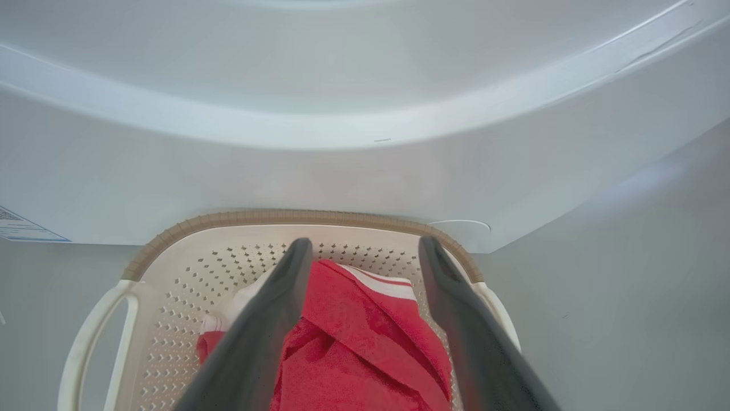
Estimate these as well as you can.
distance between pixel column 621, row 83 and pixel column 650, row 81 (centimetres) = 2.0
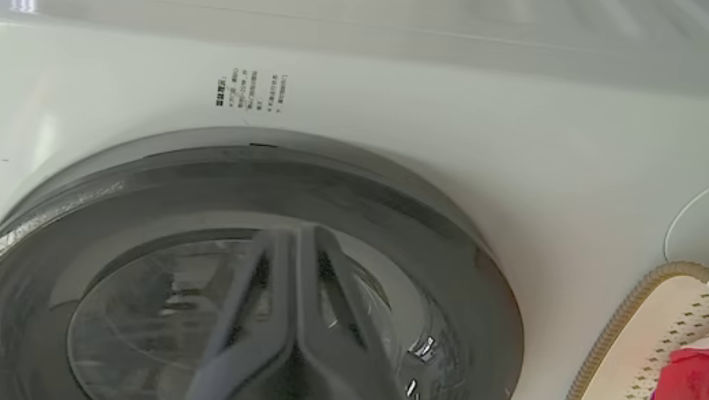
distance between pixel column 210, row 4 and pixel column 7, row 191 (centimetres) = 21.0
